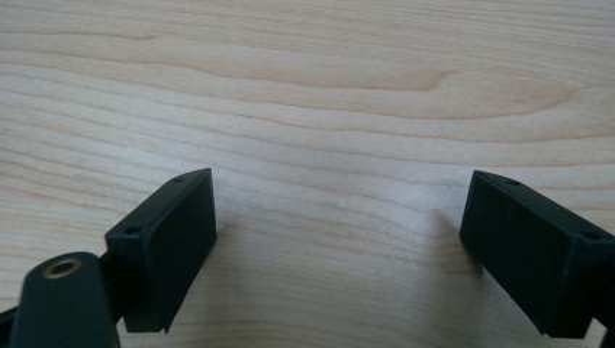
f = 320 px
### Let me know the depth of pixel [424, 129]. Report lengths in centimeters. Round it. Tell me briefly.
14 cm, roughly.

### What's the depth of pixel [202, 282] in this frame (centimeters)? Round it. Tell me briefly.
Depth: 13 cm.

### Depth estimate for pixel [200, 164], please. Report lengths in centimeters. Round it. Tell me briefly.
14 cm.

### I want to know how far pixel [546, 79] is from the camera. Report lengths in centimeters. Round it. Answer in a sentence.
The depth is 15 cm.

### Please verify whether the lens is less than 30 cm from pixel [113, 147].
Yes

